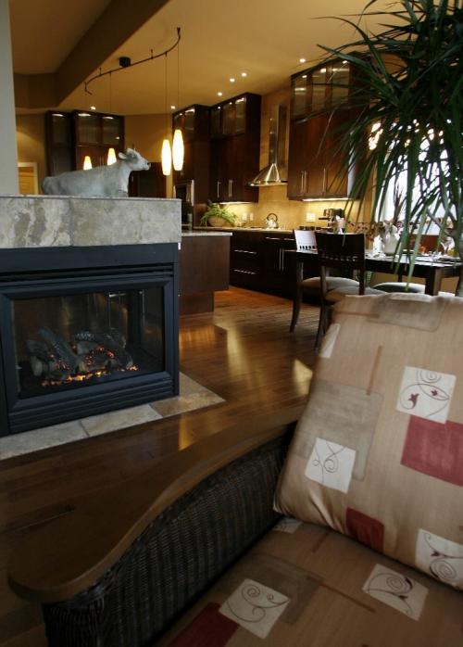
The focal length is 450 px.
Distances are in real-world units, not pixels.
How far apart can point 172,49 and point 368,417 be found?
5895 millimetres

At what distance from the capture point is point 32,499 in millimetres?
1794

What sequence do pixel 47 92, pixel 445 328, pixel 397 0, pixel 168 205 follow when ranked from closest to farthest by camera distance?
pixel 445 328 < pixel 397 0 < pixel 168 205 < pixel 47 92

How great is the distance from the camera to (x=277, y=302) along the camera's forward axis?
6.10 metres

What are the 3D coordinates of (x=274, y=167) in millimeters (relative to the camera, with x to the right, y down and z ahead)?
(670, -2427, 7059)

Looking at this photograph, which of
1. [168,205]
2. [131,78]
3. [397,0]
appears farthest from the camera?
[131,78]

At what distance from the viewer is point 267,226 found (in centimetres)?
757

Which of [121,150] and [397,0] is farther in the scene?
[121,150]

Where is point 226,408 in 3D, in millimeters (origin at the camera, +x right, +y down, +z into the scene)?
(-30, 497, 2660)

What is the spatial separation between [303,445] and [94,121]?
32.4 feet

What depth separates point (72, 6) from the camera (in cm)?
587

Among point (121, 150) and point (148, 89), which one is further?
point (121, 150)

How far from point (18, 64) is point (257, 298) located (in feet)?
19.9

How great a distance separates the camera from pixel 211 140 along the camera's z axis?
27.5ft

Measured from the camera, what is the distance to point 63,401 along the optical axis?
238 centimetres

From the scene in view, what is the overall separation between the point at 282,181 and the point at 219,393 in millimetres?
4985

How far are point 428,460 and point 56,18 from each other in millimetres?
7417

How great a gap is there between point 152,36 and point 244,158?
270 centimetres

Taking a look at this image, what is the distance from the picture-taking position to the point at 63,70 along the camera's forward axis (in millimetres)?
7938

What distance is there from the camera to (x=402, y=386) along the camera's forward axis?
3.14ft

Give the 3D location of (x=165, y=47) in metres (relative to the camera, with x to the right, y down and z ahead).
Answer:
(-0.81, -3.36, 5.53)

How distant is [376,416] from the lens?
3.16ft

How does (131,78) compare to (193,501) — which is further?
(131,78)
